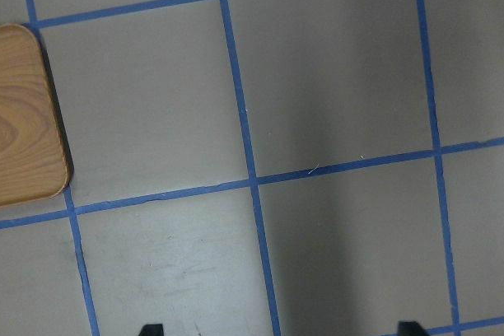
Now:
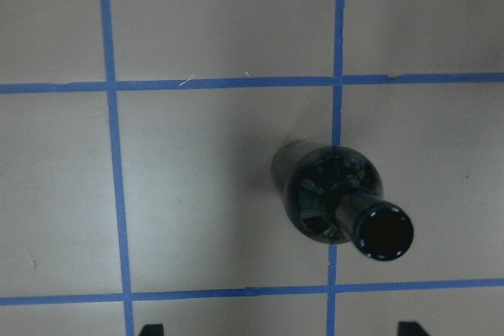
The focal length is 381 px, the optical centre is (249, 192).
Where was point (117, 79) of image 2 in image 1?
[257, 176]
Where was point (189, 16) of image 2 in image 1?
[311, 119]
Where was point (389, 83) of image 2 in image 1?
[481, 147]
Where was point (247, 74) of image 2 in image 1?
[362, 157]
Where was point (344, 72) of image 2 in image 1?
[442, 144]
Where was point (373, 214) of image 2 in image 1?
moved
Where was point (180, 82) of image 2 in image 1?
[309, 171]
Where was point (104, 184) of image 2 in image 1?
[253, 262]
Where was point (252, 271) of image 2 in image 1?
[385, 320]
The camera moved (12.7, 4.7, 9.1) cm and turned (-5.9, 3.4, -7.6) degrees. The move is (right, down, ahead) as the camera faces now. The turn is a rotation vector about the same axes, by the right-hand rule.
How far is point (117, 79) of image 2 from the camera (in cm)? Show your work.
Match in image 1: (257, 176)
Lens distortion: small
Without the rotation = (257, 176) rotated by (5.9, -3.4, 7.6) degrees = (239, 136)
Parallax in x = 239 − 117 = 122 px
Pixels from centre = 239 − 249 = -10 px
Depth = (focal length × move right − pixels from centre × move ahead) ÷ parallax = (381 × 12.7 − (-10) × 9.1) ÷ 122 = (4838.7 − (-91)) ÷ 122 = 4929.7 ÷ 122 = 40.4 cm
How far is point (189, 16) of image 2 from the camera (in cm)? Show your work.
Match in image 1: (311, 119)
Lens distortion: small
Without the rotation = (311, 119) rotated by (5.9, -3.4, 7.6) degrees = (301, 86)
Parallax in x = 301 − 189 = 112 px
Pixels from centre = 301 − 249 = 52 px
Depth = (focal length × move right − pixels from centre × move ahead) ÷ parallax = (381 × 12.7 − 52 × 9.1) ÷ 112 = (4838.7 − 473.2) ÷ 112 = 4365.5 ÷ 112 = 39.0 cm
